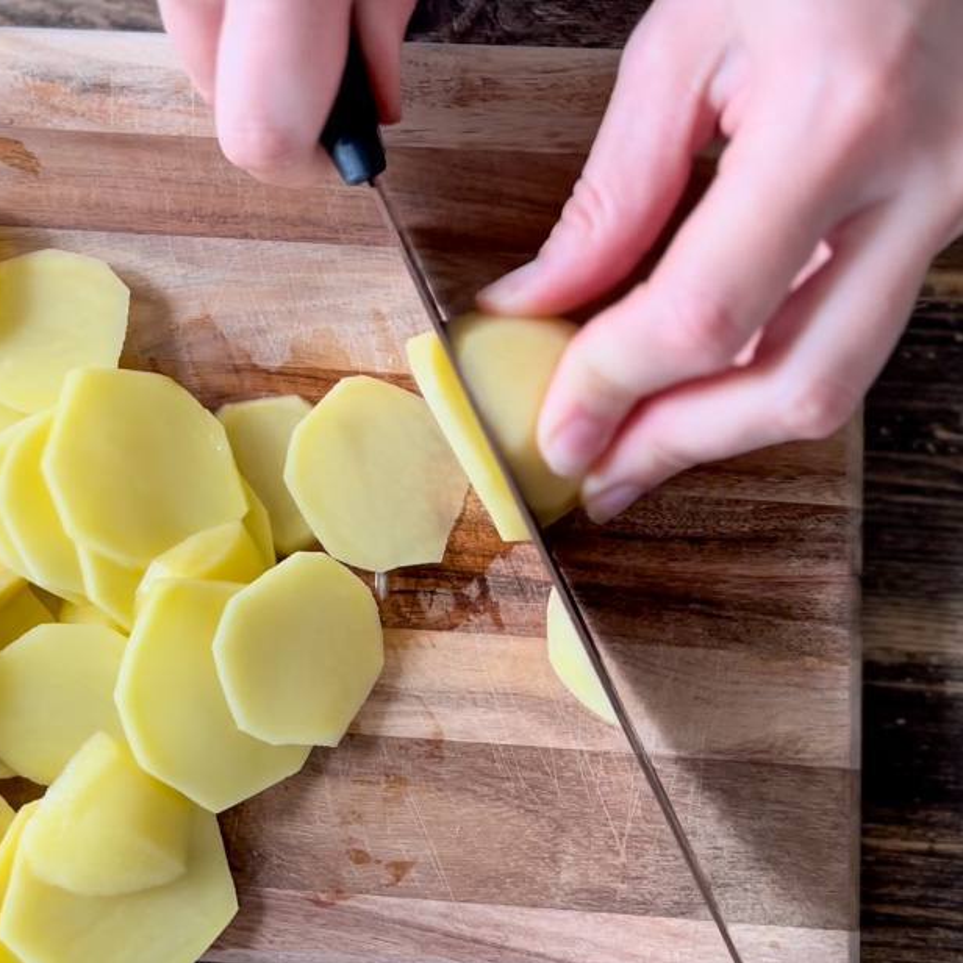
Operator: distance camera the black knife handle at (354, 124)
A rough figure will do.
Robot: 20 in
